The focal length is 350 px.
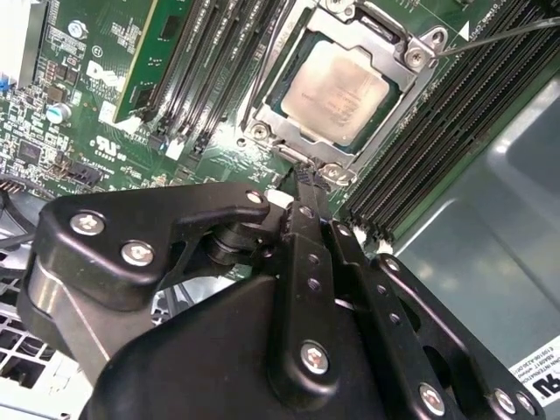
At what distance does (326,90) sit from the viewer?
0.555 ft

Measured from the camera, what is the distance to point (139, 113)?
167 millimetres

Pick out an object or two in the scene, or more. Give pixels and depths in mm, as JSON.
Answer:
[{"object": "cover", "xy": [391, 121], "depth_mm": 183}]

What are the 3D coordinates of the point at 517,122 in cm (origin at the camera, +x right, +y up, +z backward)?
(12.8, 4.6, -18.3)

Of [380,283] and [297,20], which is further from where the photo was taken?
[297,20]

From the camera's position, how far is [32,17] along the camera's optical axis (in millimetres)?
153

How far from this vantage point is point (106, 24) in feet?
0.53

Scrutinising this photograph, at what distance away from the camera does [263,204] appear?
11.7 cm

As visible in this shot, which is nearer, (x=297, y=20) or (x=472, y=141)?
(x=297, y=20)

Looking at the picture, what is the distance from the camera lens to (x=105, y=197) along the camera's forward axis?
7.9 centimetres

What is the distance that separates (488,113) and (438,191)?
49 mm

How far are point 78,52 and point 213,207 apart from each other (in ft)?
0.43

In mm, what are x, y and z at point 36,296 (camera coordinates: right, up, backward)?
(-50, -18, -71)

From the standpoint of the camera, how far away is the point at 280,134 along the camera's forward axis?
0.18m

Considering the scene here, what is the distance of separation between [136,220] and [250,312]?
0.03 m

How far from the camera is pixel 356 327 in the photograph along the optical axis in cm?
8.6

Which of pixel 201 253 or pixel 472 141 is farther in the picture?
pixel 472 141

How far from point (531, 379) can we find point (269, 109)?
157 millimetres
